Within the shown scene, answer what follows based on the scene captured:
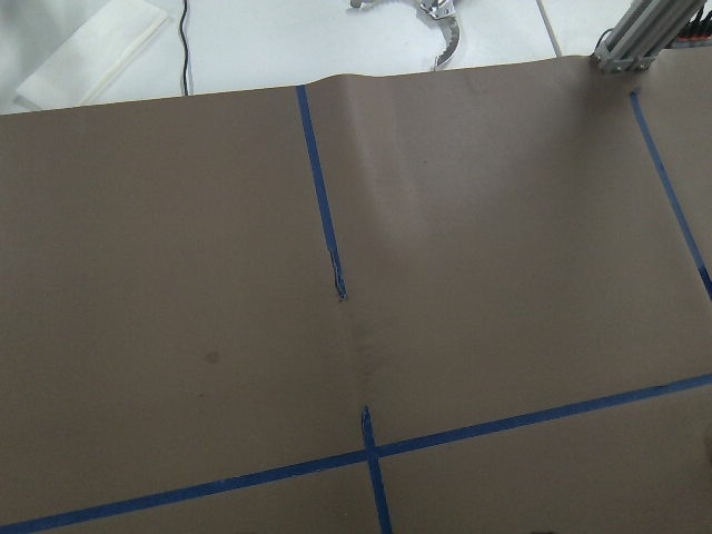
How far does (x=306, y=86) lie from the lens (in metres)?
0.587

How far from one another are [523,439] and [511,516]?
0.226ft

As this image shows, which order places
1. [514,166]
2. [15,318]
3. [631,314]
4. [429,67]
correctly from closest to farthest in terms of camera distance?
[15,318] → [631,314] → [514,166] → [429,67]

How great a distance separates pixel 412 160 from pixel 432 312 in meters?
0.171

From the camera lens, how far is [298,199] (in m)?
0.543

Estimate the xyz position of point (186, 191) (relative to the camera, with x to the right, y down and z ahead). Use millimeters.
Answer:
(-175, -81, 533)

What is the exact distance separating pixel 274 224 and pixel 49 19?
0.474 metres

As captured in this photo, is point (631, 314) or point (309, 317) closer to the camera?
point (309, 317)

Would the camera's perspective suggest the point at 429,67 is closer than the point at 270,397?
No

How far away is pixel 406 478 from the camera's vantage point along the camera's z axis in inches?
18.48

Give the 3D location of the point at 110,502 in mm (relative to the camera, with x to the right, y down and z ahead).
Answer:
(-209, 198, 439)

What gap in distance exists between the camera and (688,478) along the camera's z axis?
0.495m

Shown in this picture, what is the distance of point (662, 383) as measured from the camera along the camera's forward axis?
522 mm

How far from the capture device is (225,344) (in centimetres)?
48.9

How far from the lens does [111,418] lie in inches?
18.07

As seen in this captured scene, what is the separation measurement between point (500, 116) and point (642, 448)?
1.255 ft

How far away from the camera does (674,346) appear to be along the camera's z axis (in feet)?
1.756

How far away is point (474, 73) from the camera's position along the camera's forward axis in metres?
0.616

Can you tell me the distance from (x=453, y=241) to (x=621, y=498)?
292mm

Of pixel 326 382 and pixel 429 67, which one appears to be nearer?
pixel 326 382

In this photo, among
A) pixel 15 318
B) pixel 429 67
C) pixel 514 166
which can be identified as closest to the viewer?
pixel 15 318

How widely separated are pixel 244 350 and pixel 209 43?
46.1cm

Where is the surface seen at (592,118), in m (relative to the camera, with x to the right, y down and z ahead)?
(0.279, -0.180, 0.613)
